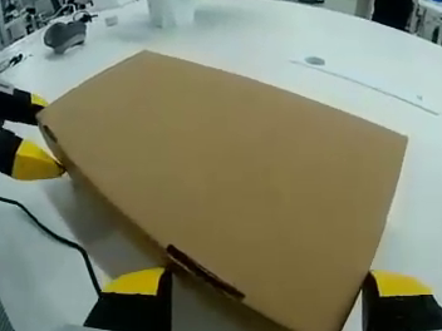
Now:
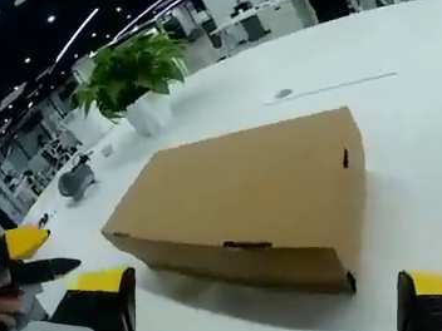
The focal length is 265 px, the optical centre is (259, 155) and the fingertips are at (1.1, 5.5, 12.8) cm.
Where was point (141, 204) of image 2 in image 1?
[94, 103]
